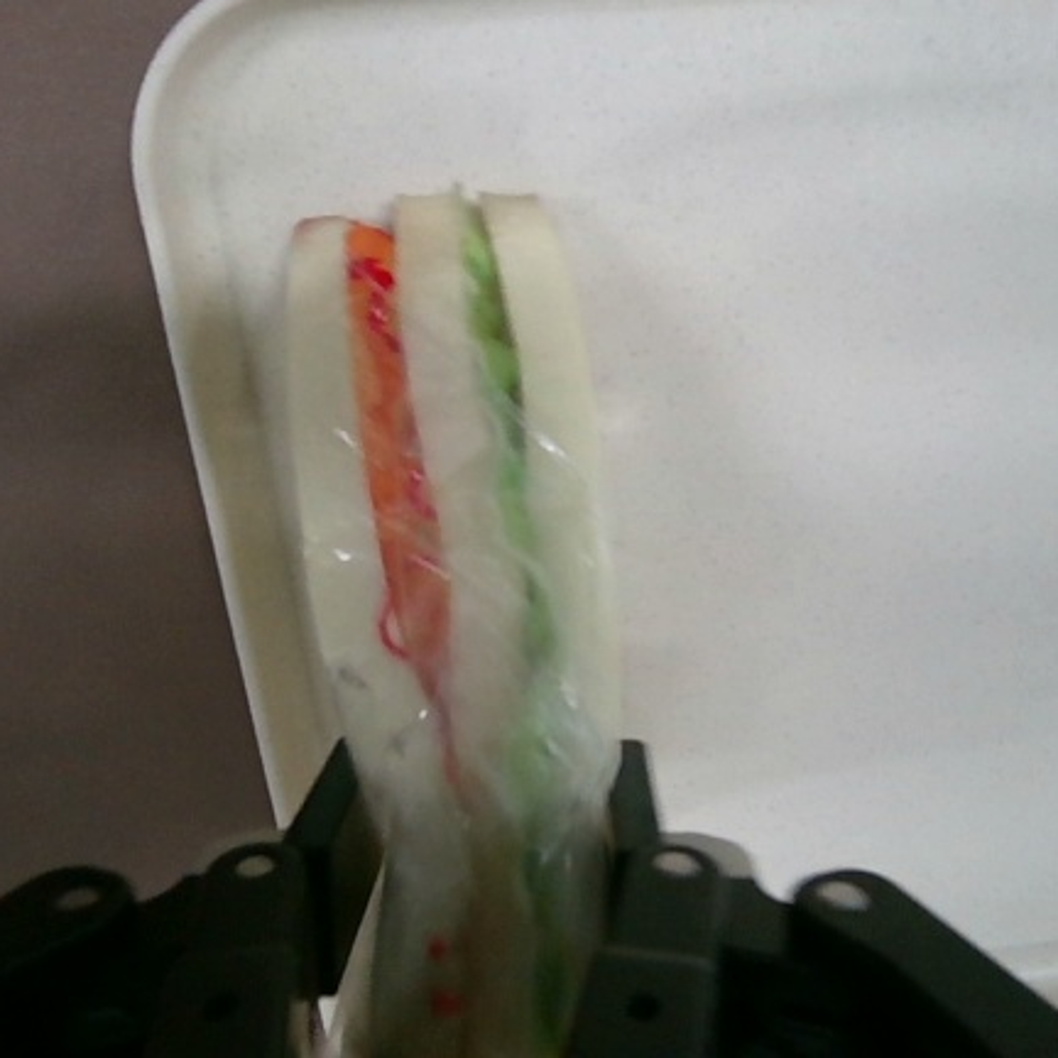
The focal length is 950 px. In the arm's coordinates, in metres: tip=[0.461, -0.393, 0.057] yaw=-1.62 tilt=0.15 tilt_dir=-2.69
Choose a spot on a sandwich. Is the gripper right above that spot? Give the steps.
Sandwich: at (449, 547)
Spot straight below the gripper: (494, 787)
Error right in the image ≈ -0.004 m
Error up in the image ≈ 0.050 m
Image right, in the arm's axes = (cos(yaw), sin(yaw)) = (cos(-1.62), sin(-1.62)) = (-0.049, -0.999)
Image up, in the arm's axes = (-sin(yaw), cos(yaw)) = (0.999, -0.049)
Move = error right × image right + error up × image up = -0.004 × (-0.049, -0.999) + 0.050 × (0.999, -0.049) = (0.050, 0.002) m
New position = tip + move = (0.461, -0.393) + (0.050, 0.002) = (0.511, -0.391) m
Distance to move = √(0.050² + 0.002²) = 0.050 m
Lined up (within 0.02 m)? 0.050 ≥ 0.02, so no
